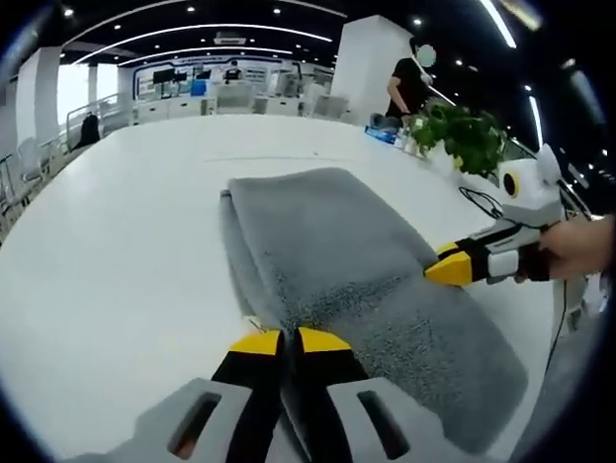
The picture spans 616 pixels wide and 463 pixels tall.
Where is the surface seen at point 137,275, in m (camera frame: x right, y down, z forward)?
(-0.138, 0.035, 0.126)

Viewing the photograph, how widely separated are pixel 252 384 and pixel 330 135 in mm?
705

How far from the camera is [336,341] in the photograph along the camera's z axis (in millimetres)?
91

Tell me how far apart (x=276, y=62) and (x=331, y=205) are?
654.0 centimetres

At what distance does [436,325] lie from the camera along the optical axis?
0.130 metres

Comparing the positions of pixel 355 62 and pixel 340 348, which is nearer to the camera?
pixel 340 348

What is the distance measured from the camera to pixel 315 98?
7.759ft

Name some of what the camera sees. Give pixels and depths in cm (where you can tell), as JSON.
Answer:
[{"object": "potted green plant", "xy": [470, 133]}, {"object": "standing person", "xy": [405, 84], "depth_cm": 114.9}, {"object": "white table", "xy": [109, 252]}, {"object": "grey towel", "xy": [335, 262], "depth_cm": 16.1}]

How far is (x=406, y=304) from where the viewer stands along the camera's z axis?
143 mm

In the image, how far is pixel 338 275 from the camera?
152mm

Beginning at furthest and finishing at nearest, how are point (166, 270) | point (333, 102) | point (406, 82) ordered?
point (333, 102) → point (406, 82) → point (166, 270)

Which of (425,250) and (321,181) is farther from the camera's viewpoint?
(321,181)

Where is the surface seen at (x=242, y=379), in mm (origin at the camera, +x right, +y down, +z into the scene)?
(-23, 54, 60)

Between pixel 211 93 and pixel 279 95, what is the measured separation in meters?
0.920

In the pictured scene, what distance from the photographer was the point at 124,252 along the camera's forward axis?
0.138 meters

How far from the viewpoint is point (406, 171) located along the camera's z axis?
49.4 cm

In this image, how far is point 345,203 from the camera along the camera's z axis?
0.225 m

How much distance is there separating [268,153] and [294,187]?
7.86 inches
